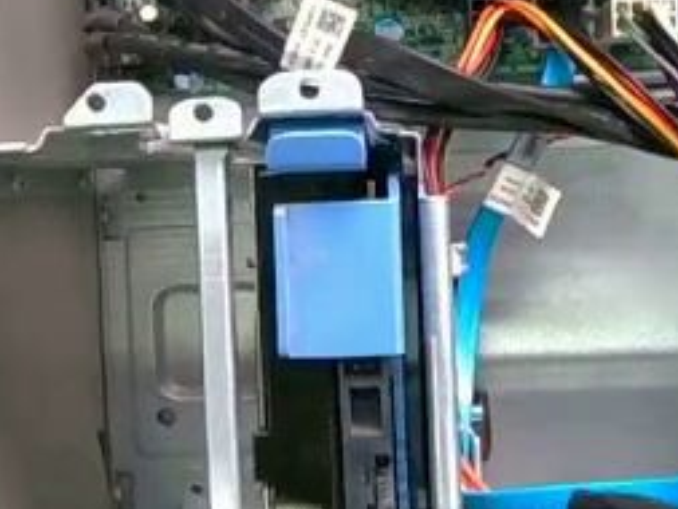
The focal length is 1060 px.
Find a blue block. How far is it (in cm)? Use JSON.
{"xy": [336, 247], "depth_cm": 17.7}
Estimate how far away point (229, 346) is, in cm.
18.1
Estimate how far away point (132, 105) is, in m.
0.178
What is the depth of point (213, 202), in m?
0.181
